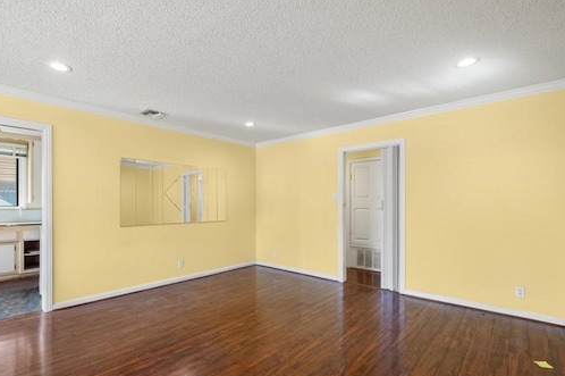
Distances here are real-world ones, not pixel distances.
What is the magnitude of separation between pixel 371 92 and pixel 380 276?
2970mm

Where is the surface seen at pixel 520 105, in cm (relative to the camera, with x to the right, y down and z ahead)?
(258, -90, 358)

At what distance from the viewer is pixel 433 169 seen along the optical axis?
13.5 feet

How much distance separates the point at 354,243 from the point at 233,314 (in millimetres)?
3385

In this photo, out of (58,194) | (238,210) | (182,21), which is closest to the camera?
(182,21)

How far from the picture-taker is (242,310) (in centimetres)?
347

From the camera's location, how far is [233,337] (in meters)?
2.76

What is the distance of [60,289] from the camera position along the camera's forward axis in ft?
10.9

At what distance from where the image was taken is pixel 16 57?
2404 millimetres

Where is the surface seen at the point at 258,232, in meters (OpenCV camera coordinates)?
(-0.52, 0.91, 6.07)

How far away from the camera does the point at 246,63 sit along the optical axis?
2.68 m

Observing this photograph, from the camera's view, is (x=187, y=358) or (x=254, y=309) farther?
(x=254, y=309)

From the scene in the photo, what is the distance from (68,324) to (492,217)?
15.8 feet

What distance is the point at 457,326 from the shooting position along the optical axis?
322 centimetres

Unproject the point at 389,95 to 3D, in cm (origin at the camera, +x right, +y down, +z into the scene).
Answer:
(121, -104, 362)

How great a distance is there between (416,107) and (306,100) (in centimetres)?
148

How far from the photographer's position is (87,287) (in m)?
3.57

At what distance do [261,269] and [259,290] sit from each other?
50.9 inches

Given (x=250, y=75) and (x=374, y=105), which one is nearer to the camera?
(x=250, y=75)

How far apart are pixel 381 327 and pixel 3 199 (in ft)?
20.5

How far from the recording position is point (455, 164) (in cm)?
395

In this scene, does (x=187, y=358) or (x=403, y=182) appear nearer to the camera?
(x=187, y=358)

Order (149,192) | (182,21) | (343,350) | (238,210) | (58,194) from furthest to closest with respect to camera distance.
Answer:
1. (238,210)
2. (149,192)
3. (58,194)
4. (343,350)
5. (182,21)
